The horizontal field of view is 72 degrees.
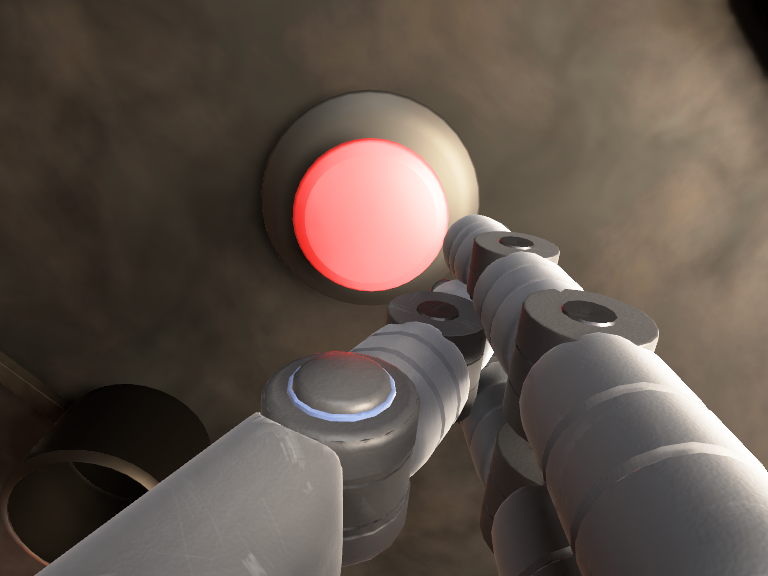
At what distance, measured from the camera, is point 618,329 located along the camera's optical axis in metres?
0.088

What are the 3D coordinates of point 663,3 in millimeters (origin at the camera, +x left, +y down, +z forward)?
(-125, -127, 234)

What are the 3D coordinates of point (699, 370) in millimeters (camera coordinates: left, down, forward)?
(-188, 49, 312)

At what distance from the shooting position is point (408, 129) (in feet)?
0.792

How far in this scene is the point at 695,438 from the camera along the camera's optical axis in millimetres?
61

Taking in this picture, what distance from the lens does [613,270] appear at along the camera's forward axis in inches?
11.22

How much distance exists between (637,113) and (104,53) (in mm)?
251

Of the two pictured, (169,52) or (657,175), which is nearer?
(169,52)

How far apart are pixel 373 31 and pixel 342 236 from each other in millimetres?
94

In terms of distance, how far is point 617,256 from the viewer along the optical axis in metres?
0.282

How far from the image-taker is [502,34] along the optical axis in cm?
23.8

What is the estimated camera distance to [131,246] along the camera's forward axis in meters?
0.275

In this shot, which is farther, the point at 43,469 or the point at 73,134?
the point at 43,469

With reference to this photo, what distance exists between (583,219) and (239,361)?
0.206 m

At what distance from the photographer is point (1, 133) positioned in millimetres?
251

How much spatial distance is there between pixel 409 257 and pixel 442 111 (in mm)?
73

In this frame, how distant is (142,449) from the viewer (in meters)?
0.269

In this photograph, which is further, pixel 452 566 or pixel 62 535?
pixel 452 566

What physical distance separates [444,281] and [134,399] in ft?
0.726

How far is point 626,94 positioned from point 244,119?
0.183m

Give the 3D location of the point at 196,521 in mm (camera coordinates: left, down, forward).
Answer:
(22, 27, 61)

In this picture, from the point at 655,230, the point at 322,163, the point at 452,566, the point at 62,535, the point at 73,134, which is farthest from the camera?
the point at 452,566

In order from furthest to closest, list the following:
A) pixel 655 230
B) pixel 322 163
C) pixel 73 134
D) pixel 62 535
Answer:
1. pixel 62 535
2. pixel 655 230
3. pixel 73 134
4. pixel 322 163
